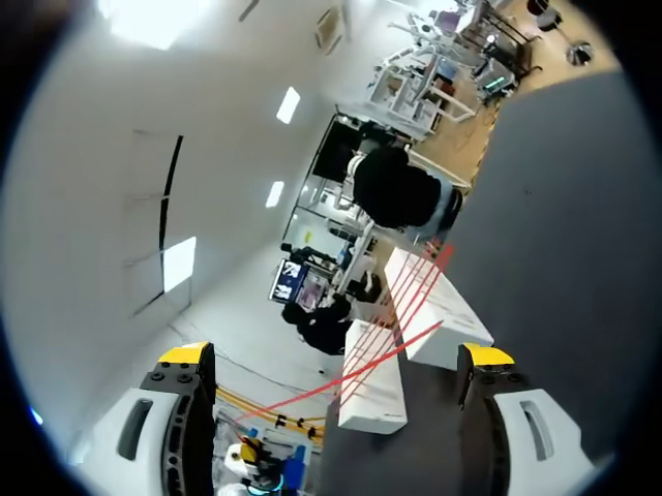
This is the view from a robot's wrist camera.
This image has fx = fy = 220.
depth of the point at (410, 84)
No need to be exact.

329 centimeters.

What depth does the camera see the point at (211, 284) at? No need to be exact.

339 centimeters.

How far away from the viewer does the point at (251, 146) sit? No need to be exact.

276 centimeters.

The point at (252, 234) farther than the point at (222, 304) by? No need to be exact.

125 centimeters.

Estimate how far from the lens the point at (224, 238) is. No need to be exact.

330 centimeters.

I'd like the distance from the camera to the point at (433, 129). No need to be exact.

361 centimeters.

